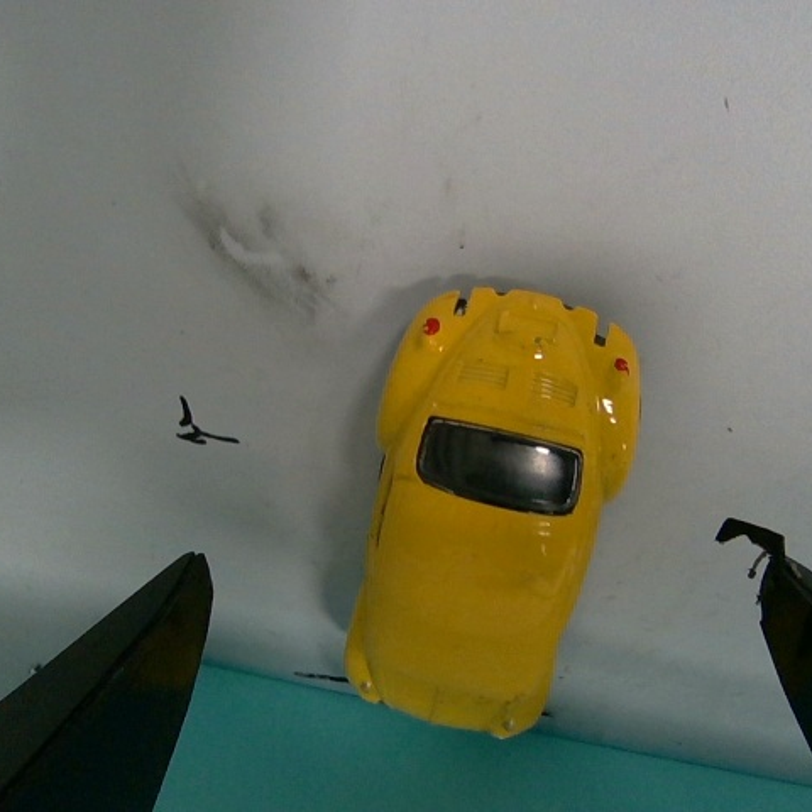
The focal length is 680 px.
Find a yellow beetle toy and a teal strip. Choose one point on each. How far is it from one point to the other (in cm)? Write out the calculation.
Yellow beetle toy: at (496, 510), depth ≈ 10.7 cm
Teal strip: at (379, 770), depth ≈ 16.8 cm
Offset in the image plane ≈ 7.7 cm
Depth offset = 16.8 − 10.7 = 6.1 cm
Straight-line distance = √(offset in the image plane² + depth offset²) = √(7.7² + 6.1²) = 9.8 cm
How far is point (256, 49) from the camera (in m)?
0.112
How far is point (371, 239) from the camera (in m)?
0.124
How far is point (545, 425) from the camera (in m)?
0.106
